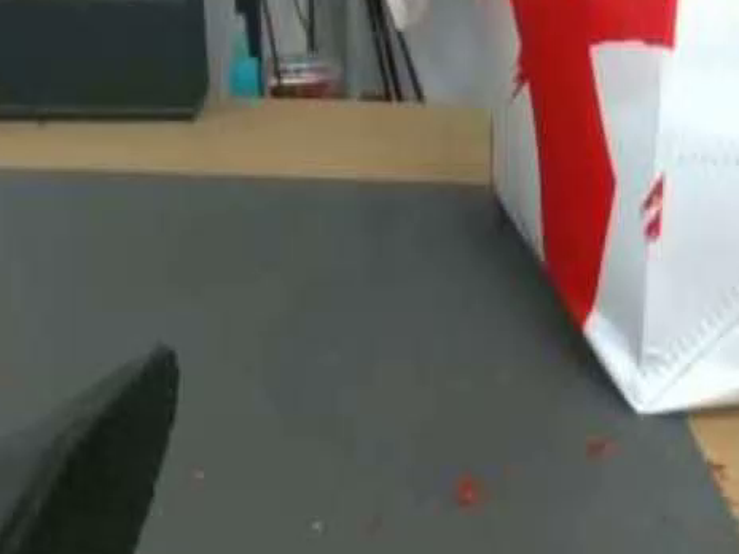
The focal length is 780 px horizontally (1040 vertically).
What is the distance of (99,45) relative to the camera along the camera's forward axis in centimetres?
72.9

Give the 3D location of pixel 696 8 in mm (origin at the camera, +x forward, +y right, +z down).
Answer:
(299, 127, -78)

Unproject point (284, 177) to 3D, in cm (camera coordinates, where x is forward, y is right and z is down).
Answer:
(59.4, -6.3, -5.4)

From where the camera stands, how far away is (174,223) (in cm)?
51.0

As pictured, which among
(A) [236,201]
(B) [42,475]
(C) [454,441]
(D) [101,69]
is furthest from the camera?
(D) [101,69]

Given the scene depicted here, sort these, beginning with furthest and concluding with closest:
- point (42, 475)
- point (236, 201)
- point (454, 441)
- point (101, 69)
point (101, 69)
point (236, 201)
point (454, 441)
point (42, 475)

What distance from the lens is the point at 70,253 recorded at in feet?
1.533

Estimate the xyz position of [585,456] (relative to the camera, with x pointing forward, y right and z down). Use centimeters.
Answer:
(29.5, 8.5, 5.3)

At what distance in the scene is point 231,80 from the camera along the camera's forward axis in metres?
1.140

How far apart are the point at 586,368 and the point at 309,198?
0.260 m

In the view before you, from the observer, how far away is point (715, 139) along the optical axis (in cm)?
30.6

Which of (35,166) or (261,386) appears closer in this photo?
(261,386)

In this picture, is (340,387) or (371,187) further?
(371,187)

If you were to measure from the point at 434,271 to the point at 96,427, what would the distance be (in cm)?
36.3

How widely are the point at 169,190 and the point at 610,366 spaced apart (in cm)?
34.7

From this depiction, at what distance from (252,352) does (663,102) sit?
0.198 metres

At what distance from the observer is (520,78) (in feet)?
1.252

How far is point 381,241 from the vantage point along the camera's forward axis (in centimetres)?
49.0

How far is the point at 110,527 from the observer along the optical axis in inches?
3.87

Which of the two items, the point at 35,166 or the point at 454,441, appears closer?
the point at 454,441

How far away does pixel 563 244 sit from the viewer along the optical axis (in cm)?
36.5

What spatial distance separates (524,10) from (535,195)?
66 millimetres

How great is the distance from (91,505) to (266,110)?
0.709 m
